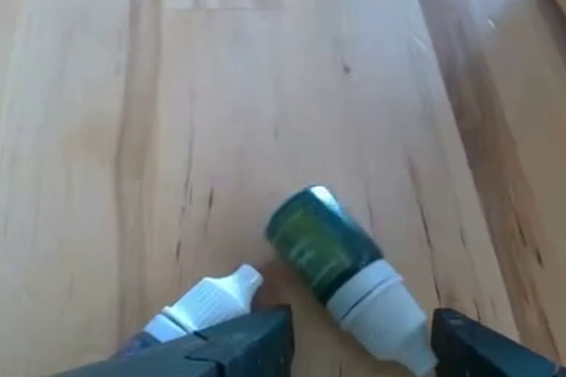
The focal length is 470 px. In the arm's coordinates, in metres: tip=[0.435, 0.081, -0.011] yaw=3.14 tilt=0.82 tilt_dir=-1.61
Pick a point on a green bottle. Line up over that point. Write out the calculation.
Green bottle: pixel (341, 275)
Where the gripper would land: (369, 324)
Gap right in the picture ~ -0.008 m
Gap up in the picture ~ 0.006 m
Picture right, in the arm's axes = (cos(yaw), sin(yaw)) = (cos(3.14), sin(3.14)) = (-1.000, 0.002)
Picture up, in the arm's axes = (-sin(yaw), cos(yaw)) = (-0.002, -1.000)
Move = gap right * picture right + gap up * picture up = -0.008 * (-1.000, 0.002) + 0.006 * (-0.002, -1.000) = (0.008, -0.006) m
New position = tip + move = (0.435, 0.081) + (0.008, -0.006) = (0.443, 0.075) m
Distance to move = sqrt(0.008**2 + (-0.006)**2) = 0.010 m
Lined up before the move (within 0.02 m)? 0.010 < 0.02, so yes
